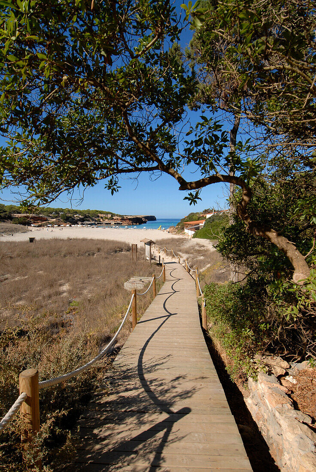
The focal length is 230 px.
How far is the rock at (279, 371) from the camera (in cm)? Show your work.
Edge pixels: (271, 371), (285, 371)
Real size ≈ 25.2 cm
Size in pixels = 285 − 271 = 14 px
Depth = focal length × real size / size in pixels = 230 × 25.2 / 14 = 414.0 cm
